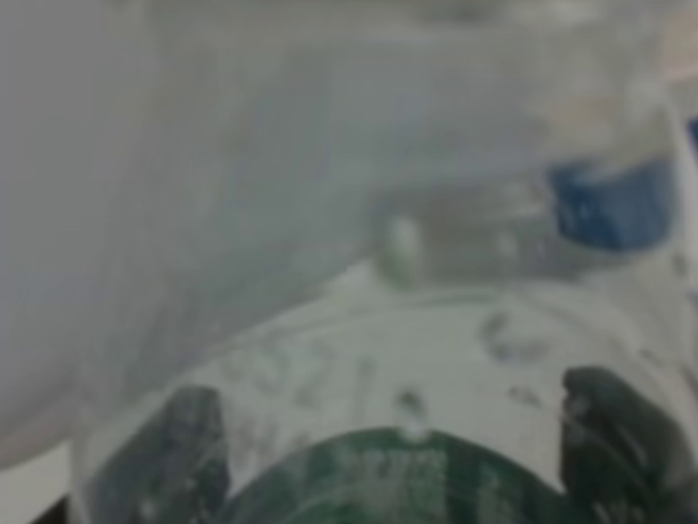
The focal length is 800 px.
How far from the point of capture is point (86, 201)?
28.7 centimetres

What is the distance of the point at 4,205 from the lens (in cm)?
27.4

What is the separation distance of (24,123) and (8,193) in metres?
0.03

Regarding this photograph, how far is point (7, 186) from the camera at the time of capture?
272 millimetres

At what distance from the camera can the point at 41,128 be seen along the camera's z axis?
271mm

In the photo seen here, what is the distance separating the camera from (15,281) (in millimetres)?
285

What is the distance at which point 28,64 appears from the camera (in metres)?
0.26

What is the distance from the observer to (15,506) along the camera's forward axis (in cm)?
22.2

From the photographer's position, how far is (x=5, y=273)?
284 millimetres

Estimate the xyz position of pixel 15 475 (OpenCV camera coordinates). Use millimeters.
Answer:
(-95, 61, 232)

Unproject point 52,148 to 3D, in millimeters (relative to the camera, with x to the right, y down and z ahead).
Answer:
(-101, -39, 275)

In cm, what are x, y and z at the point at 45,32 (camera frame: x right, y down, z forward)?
(-9.9, -7.5, 26.3)

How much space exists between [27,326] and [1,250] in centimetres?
2.8

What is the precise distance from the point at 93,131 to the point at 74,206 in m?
0.03

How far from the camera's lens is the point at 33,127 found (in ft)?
0.88
